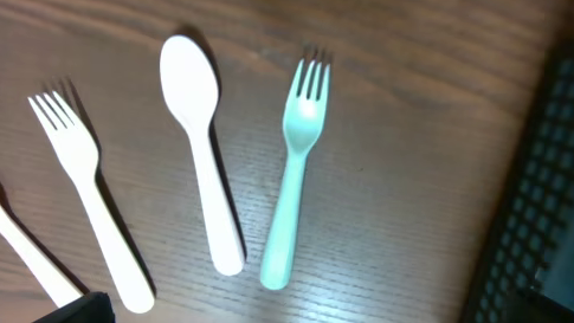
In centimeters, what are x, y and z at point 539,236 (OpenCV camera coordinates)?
(13.9, 4.1, 19.8)

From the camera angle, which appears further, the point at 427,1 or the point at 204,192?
the point at 204,192

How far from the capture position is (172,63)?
23.4 centimetres

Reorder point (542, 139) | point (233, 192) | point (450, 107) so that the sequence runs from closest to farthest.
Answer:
point (542, 139), point (450, 107), point (233, 192)

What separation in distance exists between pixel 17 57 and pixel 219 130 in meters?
0.129

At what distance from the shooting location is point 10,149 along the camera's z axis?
265mm

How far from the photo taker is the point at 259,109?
9.76 inches

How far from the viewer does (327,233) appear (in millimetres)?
268

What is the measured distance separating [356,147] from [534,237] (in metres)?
0.117

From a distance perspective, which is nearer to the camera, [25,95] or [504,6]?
[504,6]

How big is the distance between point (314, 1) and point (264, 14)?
0.031 meters

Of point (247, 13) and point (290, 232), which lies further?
point (290, 232)

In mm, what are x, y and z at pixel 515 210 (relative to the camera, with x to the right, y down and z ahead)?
(145, 31, 230)

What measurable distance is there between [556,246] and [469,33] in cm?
13.3

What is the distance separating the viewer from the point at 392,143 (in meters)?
0.248

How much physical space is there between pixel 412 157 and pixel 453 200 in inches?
1.72

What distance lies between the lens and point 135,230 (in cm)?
27.5

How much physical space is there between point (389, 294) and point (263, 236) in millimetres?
104

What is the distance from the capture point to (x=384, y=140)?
24.8 centimetres

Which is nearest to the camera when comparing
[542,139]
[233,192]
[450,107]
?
[542,139]

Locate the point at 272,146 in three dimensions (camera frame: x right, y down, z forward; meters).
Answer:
(-0.009, -0.010, 0.254)

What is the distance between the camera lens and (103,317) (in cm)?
9.3

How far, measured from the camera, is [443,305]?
10.93 inches
